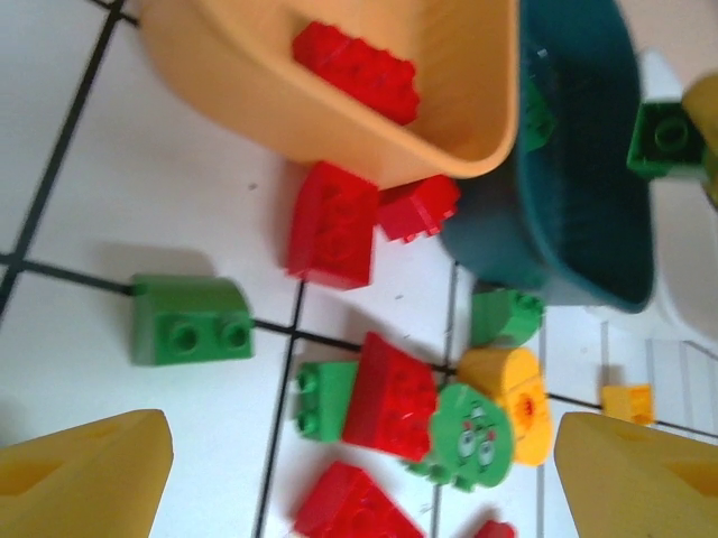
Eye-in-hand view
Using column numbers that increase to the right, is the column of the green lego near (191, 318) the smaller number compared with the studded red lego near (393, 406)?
yes
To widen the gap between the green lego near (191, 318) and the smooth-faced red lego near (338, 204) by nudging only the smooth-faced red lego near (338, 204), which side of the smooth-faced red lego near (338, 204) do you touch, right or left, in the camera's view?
left
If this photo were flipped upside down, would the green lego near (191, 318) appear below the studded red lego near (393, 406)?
yes
